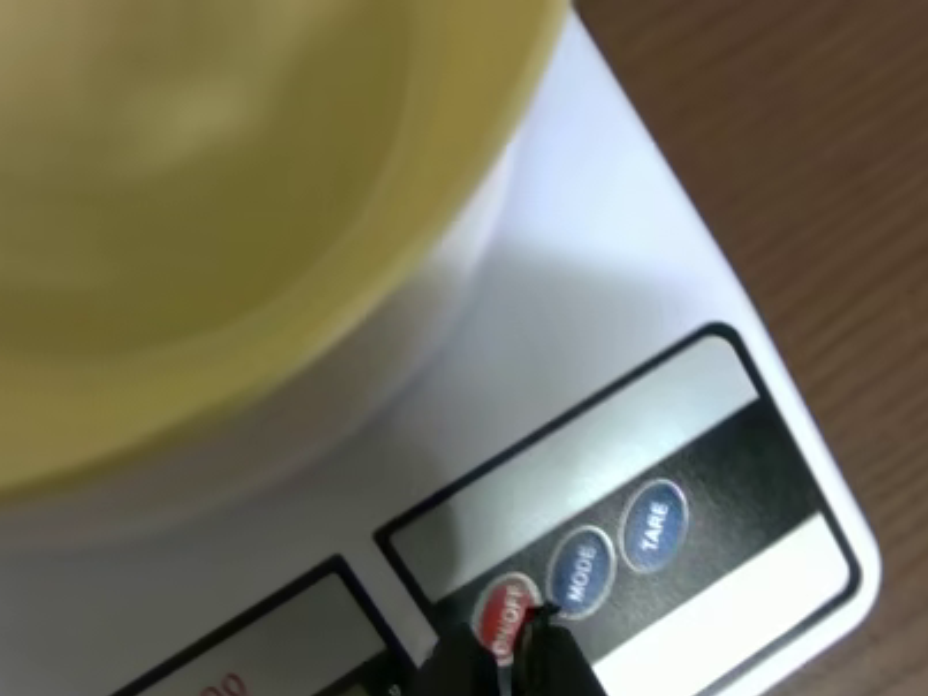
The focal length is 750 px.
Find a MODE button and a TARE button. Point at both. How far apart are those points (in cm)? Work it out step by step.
MODE button: pixel (576, 568), depth ~ 12.3 cm
TARE button: pixel (657, 524), depth ~ 12.5 cm
Offset in the image plane ~ 1.5 cm
Depth offset = 12.5 - 12.3 = 0.2 cm
Distance = sqrt(offset in the image plane**2 + depth offset**2) = sqrt(1.5**2 + 0.2**2) = 1.5 cm
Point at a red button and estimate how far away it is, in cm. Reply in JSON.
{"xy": [503, 611], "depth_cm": 12.1}
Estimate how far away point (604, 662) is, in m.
0.12
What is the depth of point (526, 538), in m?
0.12
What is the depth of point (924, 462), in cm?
15.1
